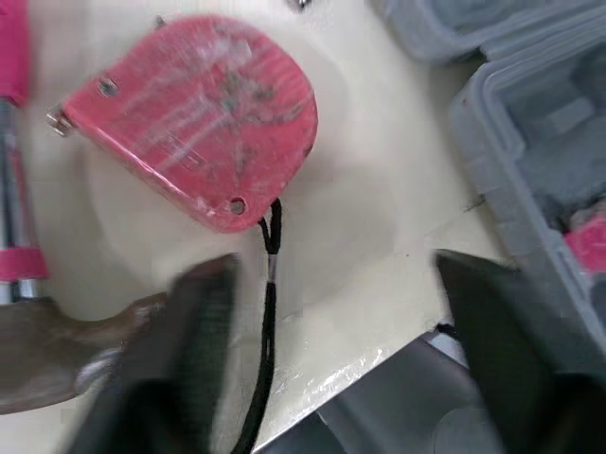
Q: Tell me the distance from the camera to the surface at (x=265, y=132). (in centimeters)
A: 10.5
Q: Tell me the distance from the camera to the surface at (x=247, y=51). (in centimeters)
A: 10.8
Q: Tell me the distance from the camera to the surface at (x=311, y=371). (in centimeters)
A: 11.6
